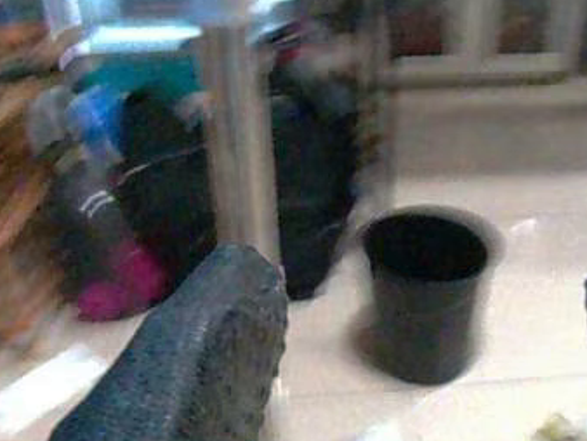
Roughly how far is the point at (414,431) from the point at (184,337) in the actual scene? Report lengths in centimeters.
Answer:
108.4
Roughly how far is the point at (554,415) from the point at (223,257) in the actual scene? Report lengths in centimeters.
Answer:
111.3
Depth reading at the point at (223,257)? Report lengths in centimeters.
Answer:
10.4
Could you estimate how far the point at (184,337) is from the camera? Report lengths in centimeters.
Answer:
7.7
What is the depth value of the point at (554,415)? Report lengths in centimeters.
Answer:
108.2
